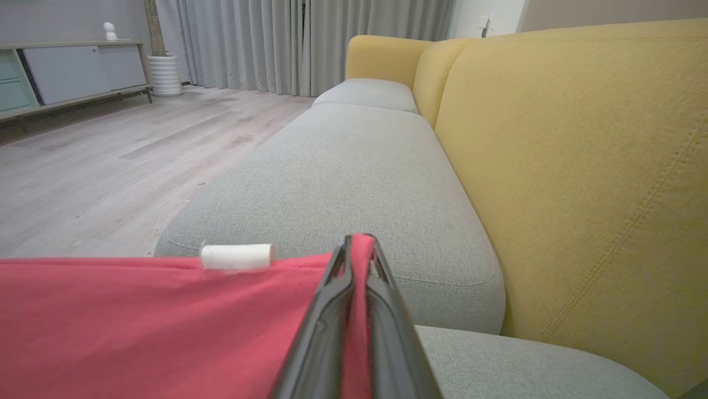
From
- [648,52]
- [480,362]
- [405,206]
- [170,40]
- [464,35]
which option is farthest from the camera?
[170,40]

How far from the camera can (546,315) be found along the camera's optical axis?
36.4 centimetres

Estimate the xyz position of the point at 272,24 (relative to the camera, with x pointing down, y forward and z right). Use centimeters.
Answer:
(-212.4, 289.1, -87.9)

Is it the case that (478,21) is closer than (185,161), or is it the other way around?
(185,161)

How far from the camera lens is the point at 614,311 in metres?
0.310

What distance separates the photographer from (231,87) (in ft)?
10.726

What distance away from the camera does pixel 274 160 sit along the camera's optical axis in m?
0.591

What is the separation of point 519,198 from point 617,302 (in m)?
0.194

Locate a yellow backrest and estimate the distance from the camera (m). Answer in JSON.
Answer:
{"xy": [581, 138], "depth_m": 0.330}

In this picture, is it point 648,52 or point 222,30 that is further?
point 222,30

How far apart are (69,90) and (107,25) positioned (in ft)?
2.660

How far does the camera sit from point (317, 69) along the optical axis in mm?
3088

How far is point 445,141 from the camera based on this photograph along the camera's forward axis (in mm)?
987

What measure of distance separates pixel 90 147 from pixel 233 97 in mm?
1645

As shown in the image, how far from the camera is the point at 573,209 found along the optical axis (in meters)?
0.328

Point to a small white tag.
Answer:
[236,257]

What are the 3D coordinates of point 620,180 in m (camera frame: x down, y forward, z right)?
(-0.042, 0.275, 0.280)

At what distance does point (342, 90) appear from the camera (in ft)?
5.339

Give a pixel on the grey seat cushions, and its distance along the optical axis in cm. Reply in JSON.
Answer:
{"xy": [354, 165], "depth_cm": 58.3}

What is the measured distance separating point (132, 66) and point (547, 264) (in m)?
3.014
